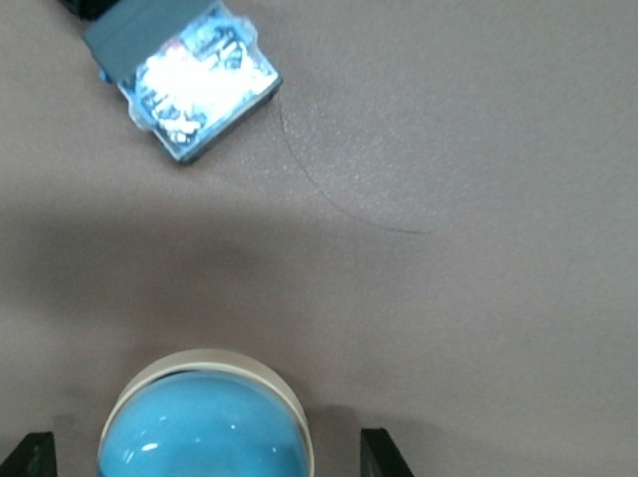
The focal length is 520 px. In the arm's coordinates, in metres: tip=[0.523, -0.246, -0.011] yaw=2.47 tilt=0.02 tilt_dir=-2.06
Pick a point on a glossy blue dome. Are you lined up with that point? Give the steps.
Glossy blue dome: at (210, 430)
Where the gripper would land: (208, 440)
Offset right in the picture ≈ 0.003 m
Offset up in the picture ≈ 0.019 m
Picture right, in the arm's axes = (cos(yaw), sin(yaw)) = (cos(2.47), sin(2.47)) = (-0.783, 0.622)
Picture up, in the arm's axes = (-sin(yaw), cos(yaw)) = (-0.622, -0.783)
Move = offset right × picture right + offset up × picture up = 0.003 × (-0.783, 0.622) + 0.019 × (-0.622, -0.783) = (-0.014, -0.013) m
Goal = tip + move = (0.523, -0.246) + (-0.014, -0.013) = (0.509, -0.259) m
Distance to move = √((-0.014)² + (-0.013)²) = 0.019 m
Lined up (within 0.02 m)? 0.019 < 0.02, so yes
